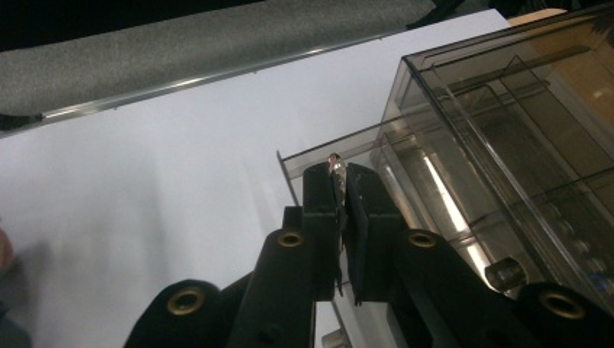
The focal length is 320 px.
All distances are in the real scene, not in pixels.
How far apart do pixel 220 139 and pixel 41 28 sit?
3.832 feet

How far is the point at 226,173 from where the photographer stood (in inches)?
9.58

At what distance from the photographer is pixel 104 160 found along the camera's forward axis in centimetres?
25.0

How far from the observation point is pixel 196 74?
1027 millimetres

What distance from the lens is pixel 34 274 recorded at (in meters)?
0.213

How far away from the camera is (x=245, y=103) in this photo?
27.2 centimetres

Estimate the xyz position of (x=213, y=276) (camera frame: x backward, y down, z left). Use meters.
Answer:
(-0.210, 0.069, 0.062)

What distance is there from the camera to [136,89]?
1015 mm

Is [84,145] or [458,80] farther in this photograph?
[84,145]

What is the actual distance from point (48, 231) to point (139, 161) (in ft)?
0.256

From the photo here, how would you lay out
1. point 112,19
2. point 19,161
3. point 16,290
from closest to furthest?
1. point 16,290
2. point 19,161
3. point 112,19

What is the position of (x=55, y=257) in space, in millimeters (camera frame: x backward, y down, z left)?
(-218, 58, 175)

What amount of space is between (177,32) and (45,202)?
1.031m

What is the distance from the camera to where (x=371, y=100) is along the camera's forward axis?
0.893 feet

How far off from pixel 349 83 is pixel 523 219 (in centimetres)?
19.4

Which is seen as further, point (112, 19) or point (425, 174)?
point (112, 19)

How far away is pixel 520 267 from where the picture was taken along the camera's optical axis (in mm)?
111
